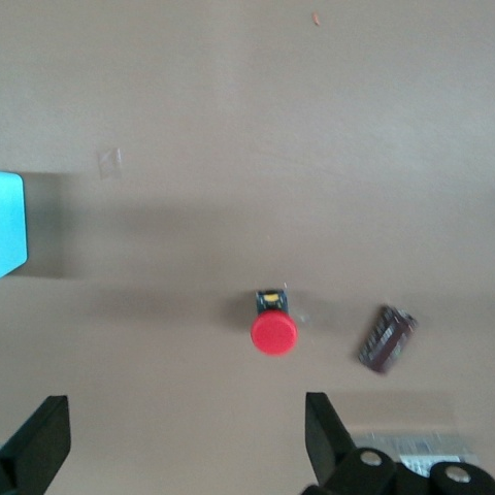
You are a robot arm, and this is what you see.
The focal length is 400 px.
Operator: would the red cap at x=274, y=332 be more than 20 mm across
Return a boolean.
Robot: true
